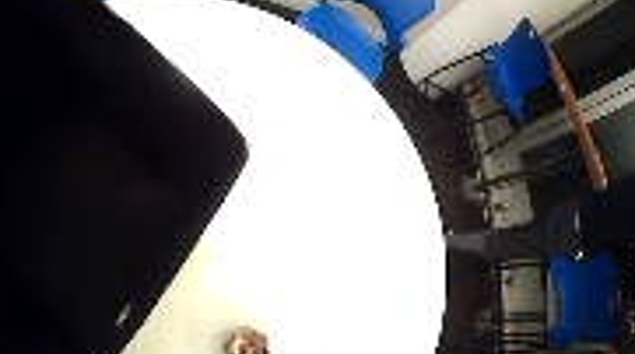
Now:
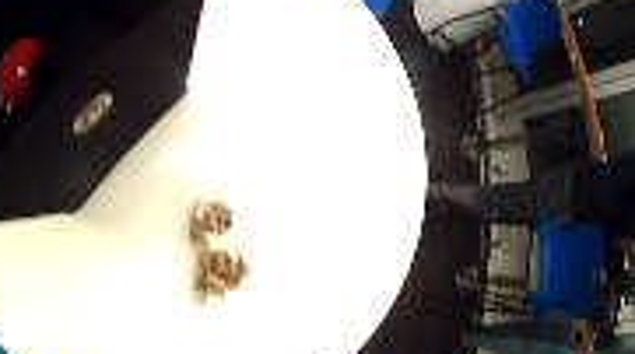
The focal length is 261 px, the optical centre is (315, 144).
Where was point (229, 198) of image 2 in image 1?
[260, 319]
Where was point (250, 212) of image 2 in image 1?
[279, 324]
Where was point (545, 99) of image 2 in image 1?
[539, 131]
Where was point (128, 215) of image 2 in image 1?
[155, 351]
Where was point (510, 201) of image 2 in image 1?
[519, 243]
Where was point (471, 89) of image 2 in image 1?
[466, 132]
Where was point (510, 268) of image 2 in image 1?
[526, 302]
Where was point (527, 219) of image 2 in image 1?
[538, 256]
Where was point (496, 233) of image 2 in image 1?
[507, 271]
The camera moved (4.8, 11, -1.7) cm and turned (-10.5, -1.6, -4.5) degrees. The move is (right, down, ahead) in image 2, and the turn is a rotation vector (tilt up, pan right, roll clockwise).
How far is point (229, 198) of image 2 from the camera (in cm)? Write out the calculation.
Match in image 1: (260, 319)
Lens distortion: too large to triangulate
Depth by eye ≈ 41.6 cm
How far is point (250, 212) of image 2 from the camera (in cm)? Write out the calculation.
Match in image 1: (279, 324)
Lens distortion: too large to triangulate
Depth by eye ≈ 42.8 cm
